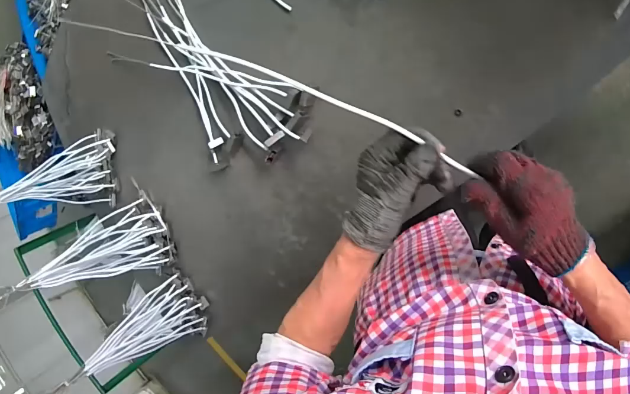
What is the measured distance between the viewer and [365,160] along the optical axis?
344 mm

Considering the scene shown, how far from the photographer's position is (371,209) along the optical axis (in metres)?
0.33

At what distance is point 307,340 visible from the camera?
0.38 m

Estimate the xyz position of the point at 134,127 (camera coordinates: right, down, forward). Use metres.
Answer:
(-0.404, -0.143, 0.726)

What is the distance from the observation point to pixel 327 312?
378mm

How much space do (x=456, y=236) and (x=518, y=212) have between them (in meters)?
0.18

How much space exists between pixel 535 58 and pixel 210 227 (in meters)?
0.63

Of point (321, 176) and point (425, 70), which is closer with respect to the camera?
point (425, 70)

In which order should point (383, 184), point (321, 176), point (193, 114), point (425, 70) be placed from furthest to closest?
point (193, 114) > point (321, 176) > point (425, 70) > point (383, 184)

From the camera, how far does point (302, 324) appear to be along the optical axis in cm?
37.5

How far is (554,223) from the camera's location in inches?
10.29

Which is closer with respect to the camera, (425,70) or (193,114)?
(425,70)

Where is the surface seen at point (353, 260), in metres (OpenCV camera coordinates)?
(0.037, 0.064, 0.360)

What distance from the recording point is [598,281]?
0.853 feet

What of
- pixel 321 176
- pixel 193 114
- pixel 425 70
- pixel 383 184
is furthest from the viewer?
pixel 193 114

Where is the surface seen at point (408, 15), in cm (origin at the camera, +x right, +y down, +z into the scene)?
(11.9, -23.8, 42.4)

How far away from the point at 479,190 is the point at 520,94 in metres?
0.20

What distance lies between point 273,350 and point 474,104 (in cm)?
38.6

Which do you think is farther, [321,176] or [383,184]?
[321,176]

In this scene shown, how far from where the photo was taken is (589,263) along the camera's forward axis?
0.872 feet

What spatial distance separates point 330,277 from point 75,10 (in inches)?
38.23

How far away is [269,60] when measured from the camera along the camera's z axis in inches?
21.25

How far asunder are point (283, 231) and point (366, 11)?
38.0 cm
